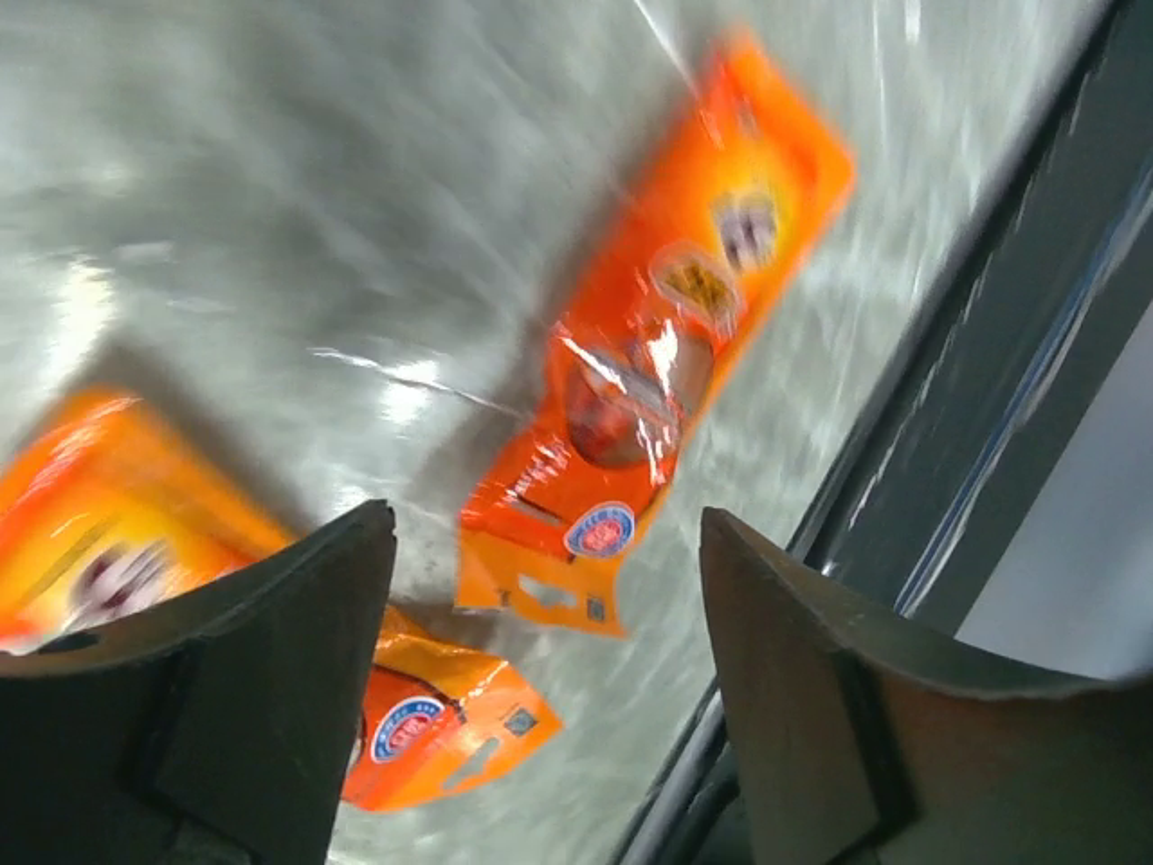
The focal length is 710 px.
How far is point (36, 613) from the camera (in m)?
0.159
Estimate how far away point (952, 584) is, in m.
0.360
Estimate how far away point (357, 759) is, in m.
0.208
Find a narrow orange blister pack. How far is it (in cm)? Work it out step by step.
Position in the image: (750, 179)
Opposite edges: (519, 612), (789, 87)
Apparent size = √((789 − 519)² + (612 − 87)²) = 590 px
Actual size ≈ 17.4 cm
Distance = focal length × actual size / apparent size = 710 × 17.4 / 590 = 20.9 cm
